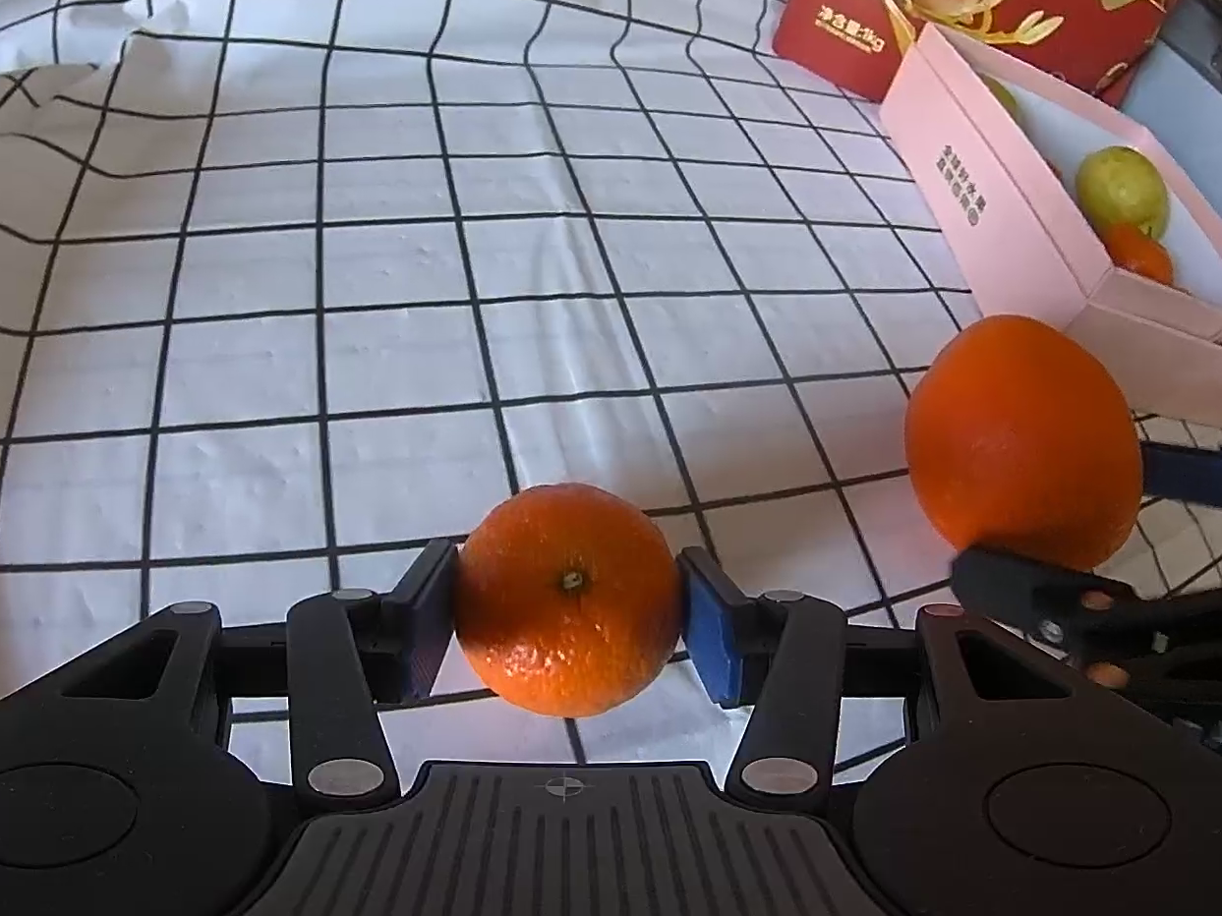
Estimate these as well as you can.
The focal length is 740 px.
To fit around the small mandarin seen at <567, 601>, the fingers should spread 4.1 centimetres.
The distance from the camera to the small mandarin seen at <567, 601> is 12.4 centimetres.
